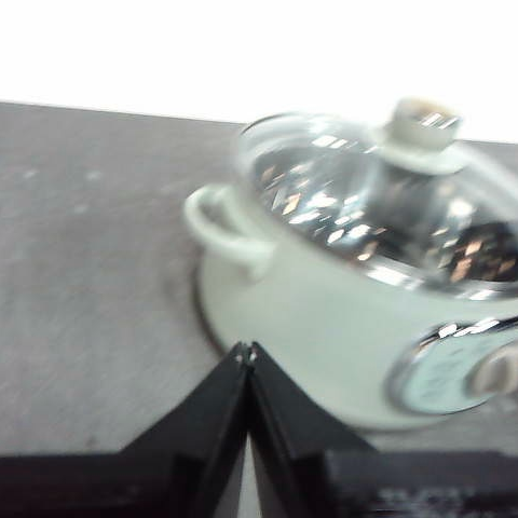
Across and up/down, how far is the knob seen at [501, 371] from where the TCP is pointing?
A. right by 0.147 m; down by 0.088 m B. left by 0.147 m; up by 0.088 m C. right by 0.147 m; up by 0.088 m D. left by 0.147 m; down by 0.088 m
A
Along the approach direction, how far must the gripper still advance to reach the knob seen at [501, 371]?
A. 0.483 m B. 0.066 m C. 0.128 m D. 0.249 m
C
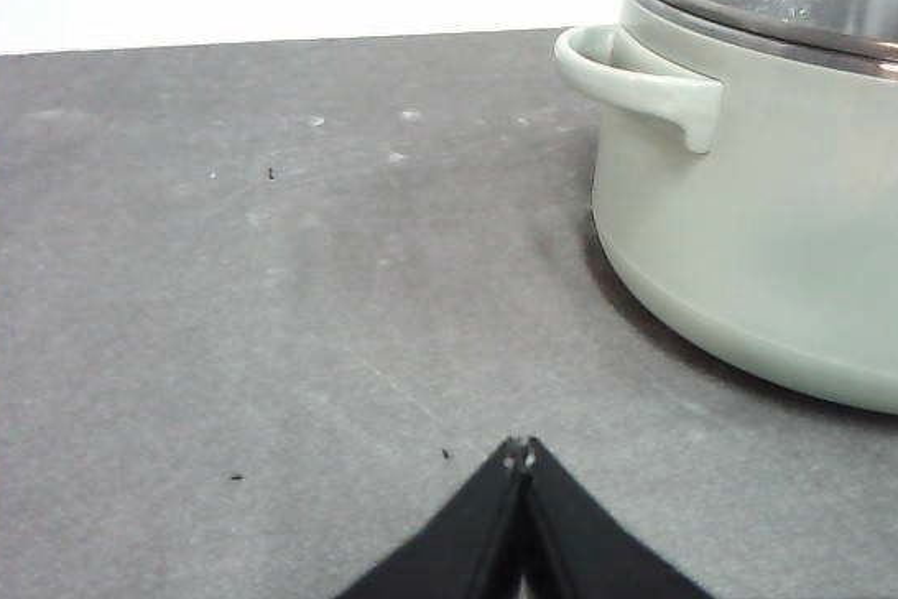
Across and up/down, how far is the pot seen at [813, 186] from where the TCP is pointing?
A. left by 0.090 m; up by 0.027 m B. right by 0.090 m; down by 0.027 m C. left by 0.090 m; down by 0.027 m D. right by 0.090 m; up by 0.027 m
D
Along the approach direction, how far must the gripper still advance to reach the pot seen at [813, 186]?
A. 0.161 m B. 0.081 m C. 0.114 m D. 0.228 m
C
